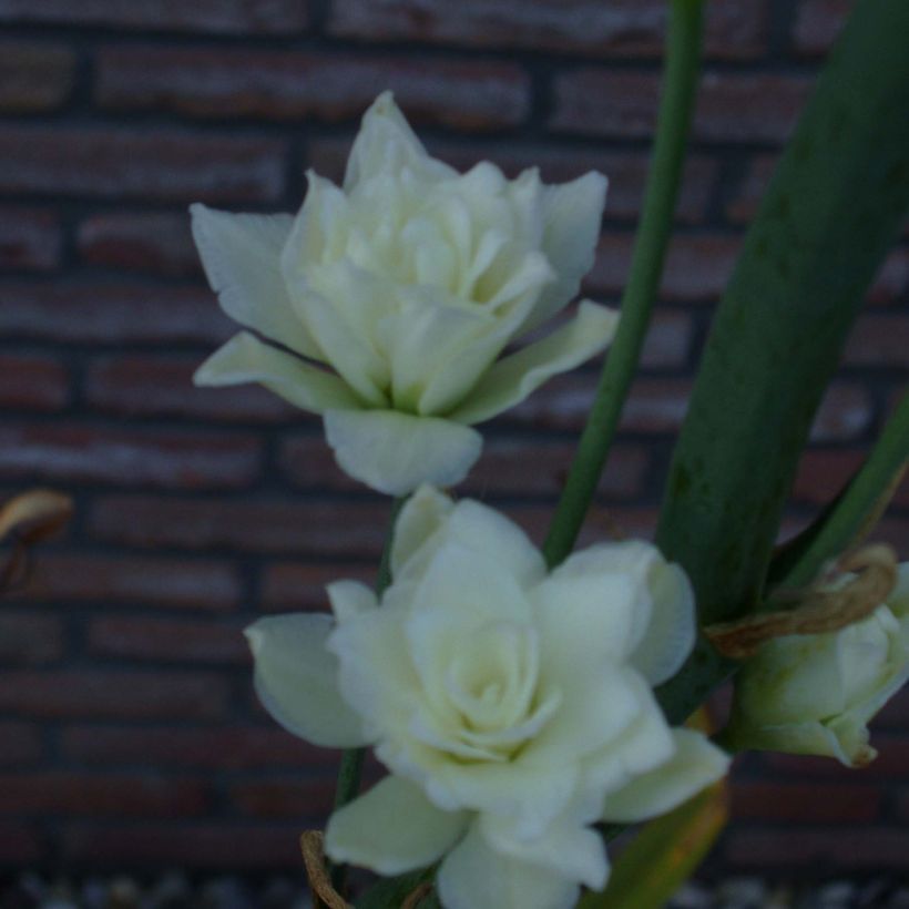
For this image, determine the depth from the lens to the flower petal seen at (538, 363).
About 0.310 metres.
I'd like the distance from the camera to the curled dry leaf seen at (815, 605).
About 0.306 metres.
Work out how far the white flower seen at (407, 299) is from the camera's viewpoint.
About 0.305 metres.
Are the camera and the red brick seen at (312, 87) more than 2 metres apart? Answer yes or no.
No.
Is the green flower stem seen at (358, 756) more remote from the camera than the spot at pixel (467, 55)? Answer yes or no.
No.
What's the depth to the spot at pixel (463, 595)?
About 0.300 metres.
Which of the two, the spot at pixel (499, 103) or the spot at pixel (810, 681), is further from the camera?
The spot at pixel (499, 103).
